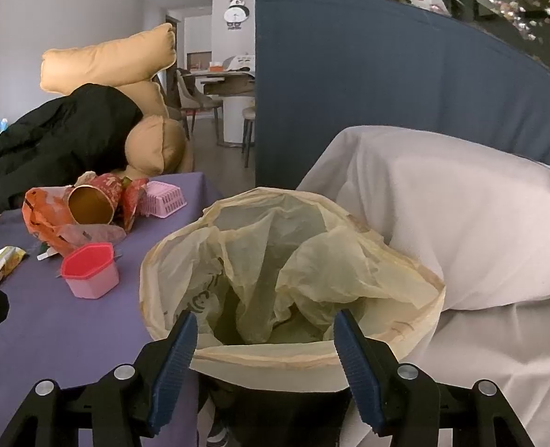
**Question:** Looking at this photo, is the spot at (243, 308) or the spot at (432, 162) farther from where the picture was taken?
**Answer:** The spot at (243, 308).

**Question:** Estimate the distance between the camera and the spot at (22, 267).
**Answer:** 11.9 in.

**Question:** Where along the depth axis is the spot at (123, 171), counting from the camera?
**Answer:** 29.8 in.

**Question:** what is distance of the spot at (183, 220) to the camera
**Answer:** 16.0 in.

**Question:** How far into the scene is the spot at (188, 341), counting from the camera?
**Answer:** 3.9 in.

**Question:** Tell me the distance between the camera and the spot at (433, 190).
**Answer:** 11.1 in.

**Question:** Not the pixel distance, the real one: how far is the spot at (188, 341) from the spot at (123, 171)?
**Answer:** 31.6 in.

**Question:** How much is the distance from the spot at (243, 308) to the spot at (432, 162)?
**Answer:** 11.4 in.

